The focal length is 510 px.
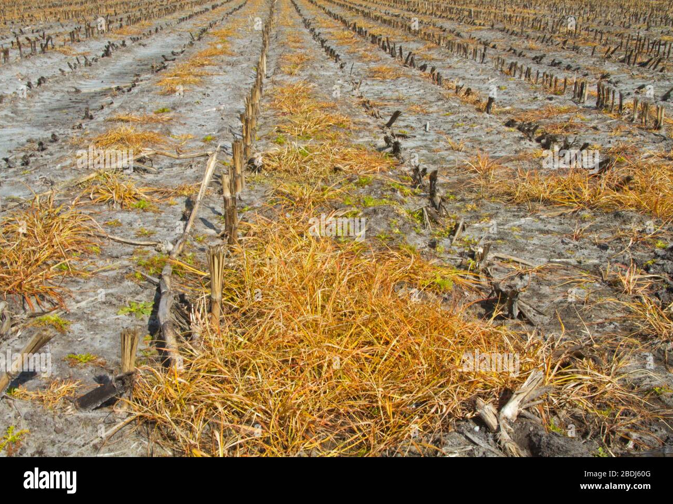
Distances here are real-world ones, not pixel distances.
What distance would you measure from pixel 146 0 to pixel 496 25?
25781mm

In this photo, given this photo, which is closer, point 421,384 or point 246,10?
point 421,384

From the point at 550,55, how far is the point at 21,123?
15145mm

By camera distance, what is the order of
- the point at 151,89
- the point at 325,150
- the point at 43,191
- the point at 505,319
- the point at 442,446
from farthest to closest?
the point at 151,89 → the point at 325,150 → the point at 43,191 → the point at 505,319 → the point at 442,446

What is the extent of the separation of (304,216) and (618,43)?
1811cm

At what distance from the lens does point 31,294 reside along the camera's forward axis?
172 inches

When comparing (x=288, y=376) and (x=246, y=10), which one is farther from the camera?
(x=246, y=10)

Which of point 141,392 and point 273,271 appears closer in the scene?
point 141,392

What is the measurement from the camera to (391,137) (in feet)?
28.2

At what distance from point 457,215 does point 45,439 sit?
482cm

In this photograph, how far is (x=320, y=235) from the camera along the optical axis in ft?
18.0

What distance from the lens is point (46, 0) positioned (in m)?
31.2

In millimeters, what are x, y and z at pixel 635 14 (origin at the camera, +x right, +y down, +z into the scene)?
(14516, -11569, 24970)

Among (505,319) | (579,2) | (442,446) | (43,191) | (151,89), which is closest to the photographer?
(442,446)

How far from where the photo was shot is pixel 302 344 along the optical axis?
3717 millimetres

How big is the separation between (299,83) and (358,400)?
9960mm

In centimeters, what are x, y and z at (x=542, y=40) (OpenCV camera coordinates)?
(769, -791, 1923)

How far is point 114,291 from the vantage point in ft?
15.0

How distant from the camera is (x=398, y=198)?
6.51m

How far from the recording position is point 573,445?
10.2ft

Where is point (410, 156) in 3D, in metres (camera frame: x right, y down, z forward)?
(1.17, -1.51, 8.12)

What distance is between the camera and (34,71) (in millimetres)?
13743

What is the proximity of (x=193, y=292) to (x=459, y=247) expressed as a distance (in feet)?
9.19
